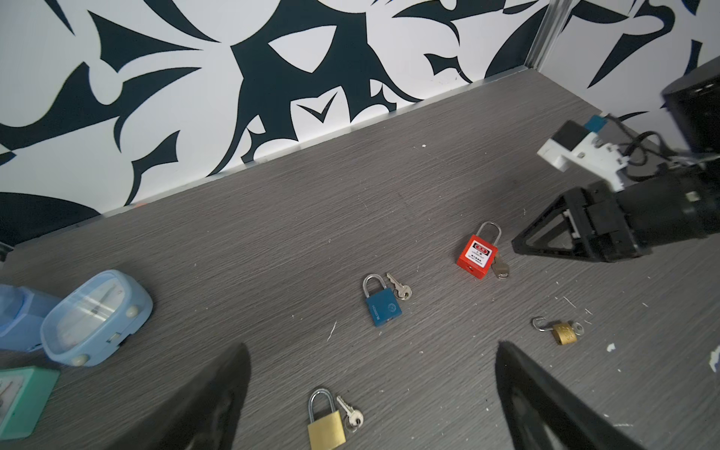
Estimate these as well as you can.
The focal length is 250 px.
If the blue padlock at 383,306 were mistakenly moved to exactly where the open-shackled brass padlock at 566,330 is, would it shift to the right or left? Return JSON. -> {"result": "right"}
In standard image coordinates, is the x value of the red padlock at 476,258 less than half the image width? Return JSON. -> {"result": "no"}
Which direction word would mislead someone about where the large brass padlock at 326,432 is relative to the open-shackled brass padlock at 566,330, left or right? Return JSON. -> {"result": "right"}
Working rightmost-first in the camera view, which should be grasped before the other, the large brass padlock at 326,432 or the red padlock at 476,258? Return JSON. -> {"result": "the red padlock"}
Trimming the picture strip by strip from its bottom, does the open-shackled brass padlock at 566,330 survive longer than the red padlock at 476,258? Return JSON. -> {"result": "no"}
Working up from the photo's lower edge, would the large brass padlock at 326,432 be met sooner than the open-shackled brass padlock at 566,330? Return JSON. -> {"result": "yes"}
